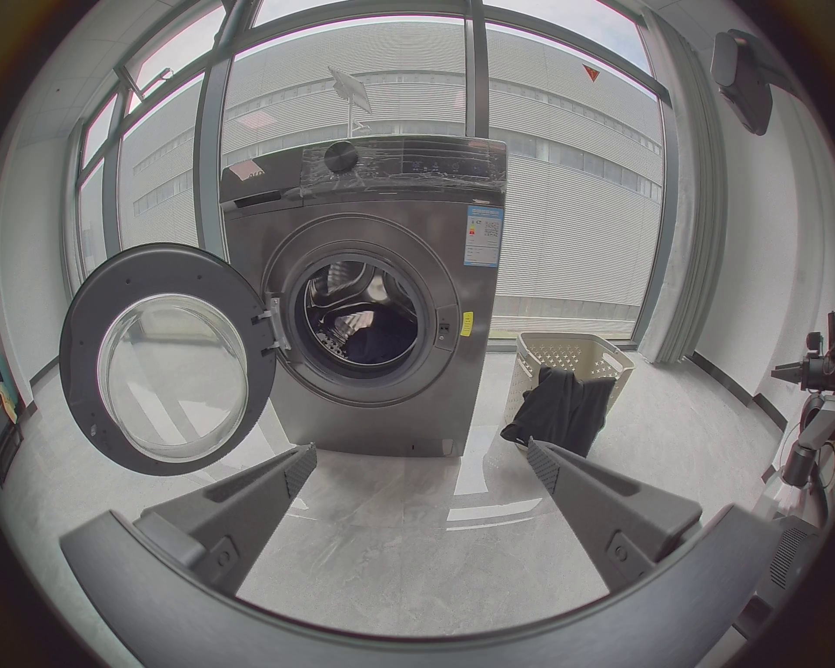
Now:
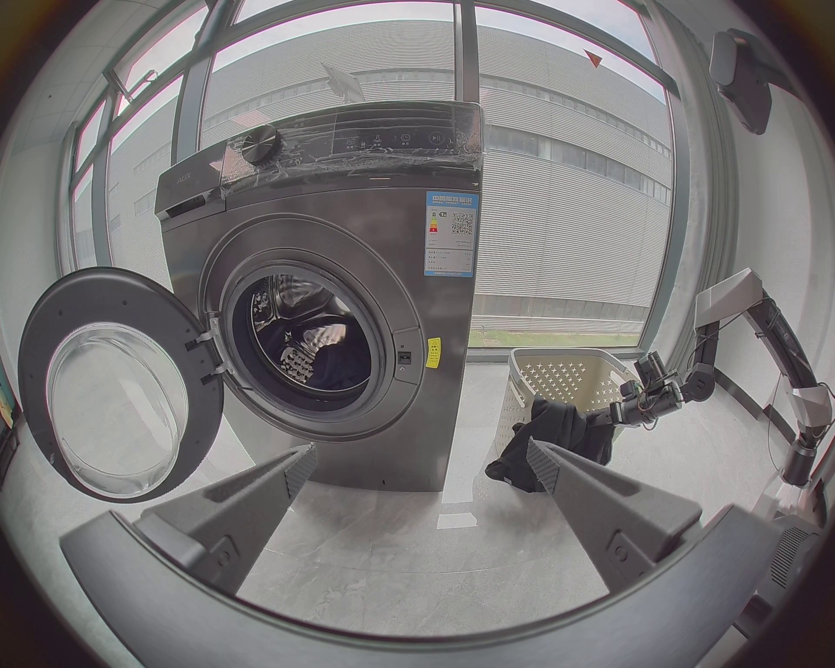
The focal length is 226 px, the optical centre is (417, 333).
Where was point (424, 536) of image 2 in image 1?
[450, 494]
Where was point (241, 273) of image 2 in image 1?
[310, 259]
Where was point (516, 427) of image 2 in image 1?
[525, 394]
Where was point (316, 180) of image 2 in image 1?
[387, 190]
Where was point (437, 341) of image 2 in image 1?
[470, 314]
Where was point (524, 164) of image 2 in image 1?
[524, 166]
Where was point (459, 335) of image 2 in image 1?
[485, 314]
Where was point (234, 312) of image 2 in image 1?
[298, 293]
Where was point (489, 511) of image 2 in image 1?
[503, 472]
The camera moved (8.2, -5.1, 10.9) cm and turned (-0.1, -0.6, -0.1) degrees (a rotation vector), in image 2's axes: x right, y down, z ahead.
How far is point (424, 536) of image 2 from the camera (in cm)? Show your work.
In image 1: (450, 494)
Lens distortion: too large to triangulate
Depth ≈ 45.2 cm
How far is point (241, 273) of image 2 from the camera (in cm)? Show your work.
In image 1: (310, 259)
Lens distortion: too large to triangulate
Depth ≈ 30.8 cm
